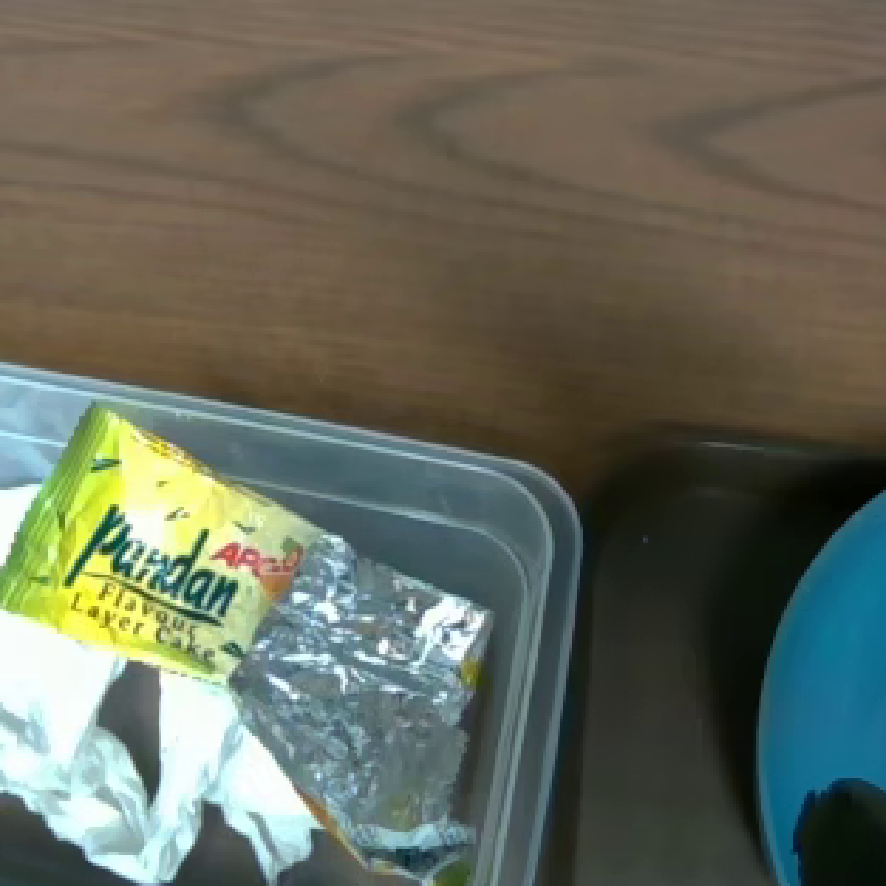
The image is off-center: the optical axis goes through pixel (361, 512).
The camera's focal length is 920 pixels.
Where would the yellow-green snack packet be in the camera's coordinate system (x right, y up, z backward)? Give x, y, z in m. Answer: [-0.056, -0.014, -0.241]
